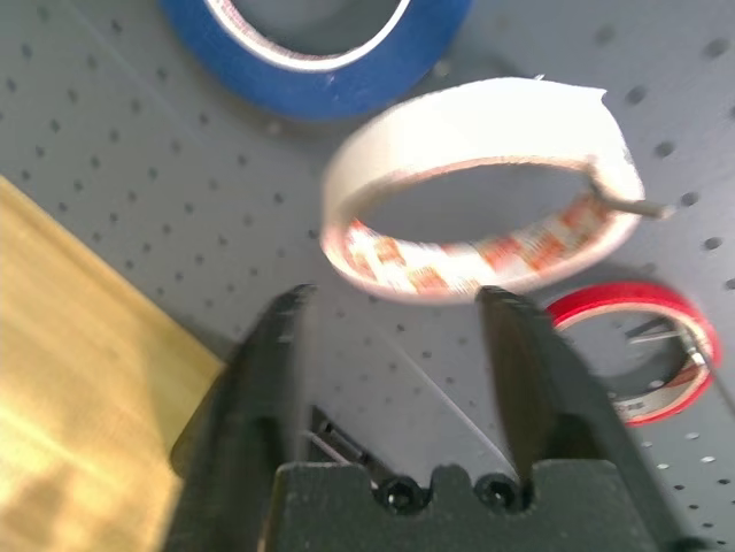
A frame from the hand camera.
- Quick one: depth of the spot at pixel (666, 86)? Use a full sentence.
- In this image, the depth of the spot at pixel (666, 86) is roughly 15.9 centimeters.
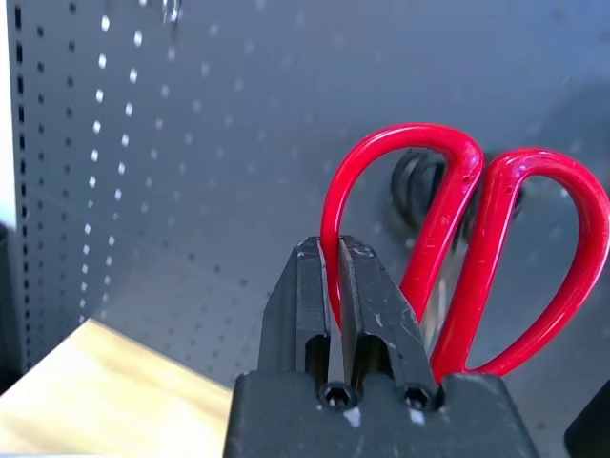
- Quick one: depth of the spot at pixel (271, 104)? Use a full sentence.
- In this image, the depth of the spot at pixel (271, 104) is roughly 23.9 centimeters.
